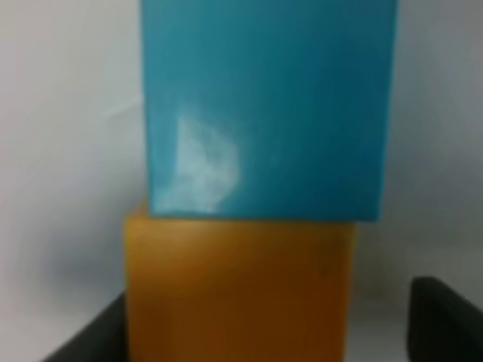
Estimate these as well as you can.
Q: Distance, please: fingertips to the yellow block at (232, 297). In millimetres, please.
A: 26 millimetres
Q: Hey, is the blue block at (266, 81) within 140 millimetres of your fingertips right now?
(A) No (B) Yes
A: (B) Yes
